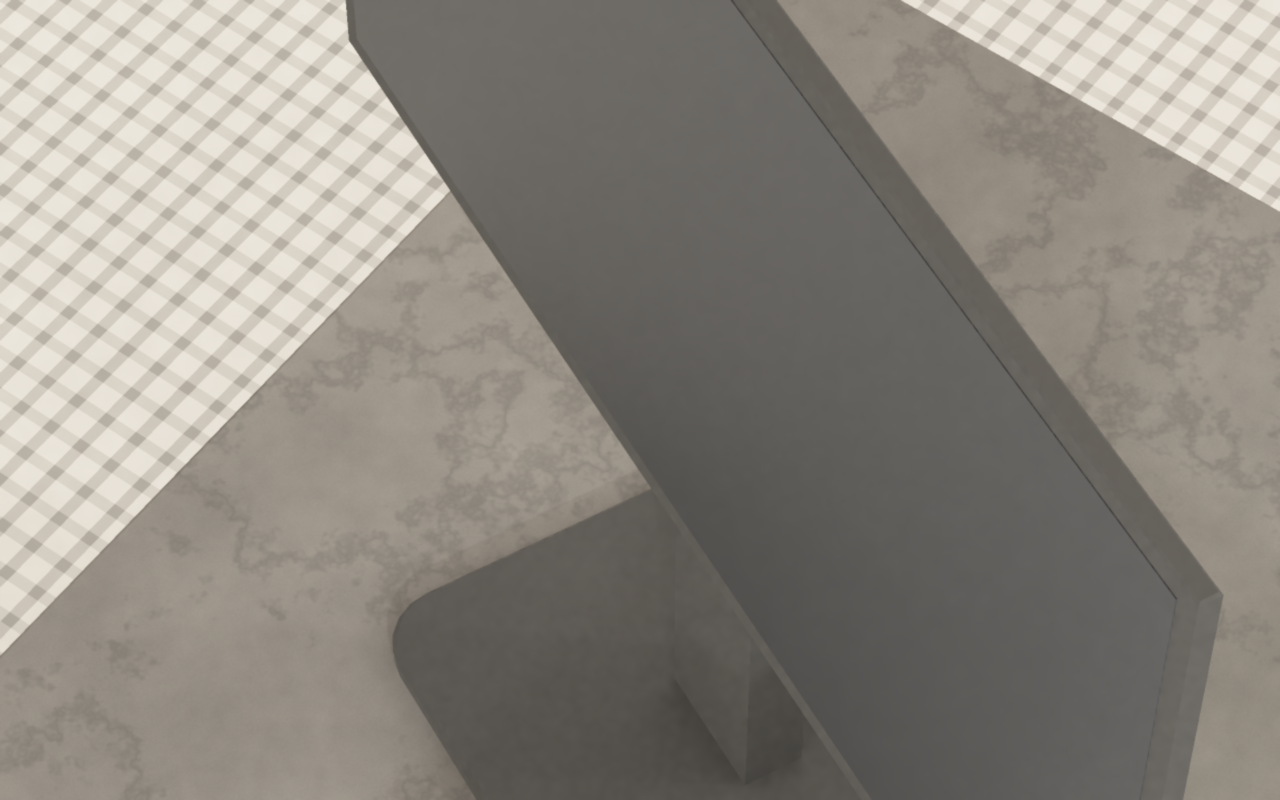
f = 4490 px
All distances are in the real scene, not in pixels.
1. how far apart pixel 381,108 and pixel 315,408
0.91 m.
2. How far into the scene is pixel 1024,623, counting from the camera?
1.33 m.
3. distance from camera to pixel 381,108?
2.72 m.
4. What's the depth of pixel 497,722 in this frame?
1.73 m.
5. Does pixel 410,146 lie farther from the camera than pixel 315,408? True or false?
True.
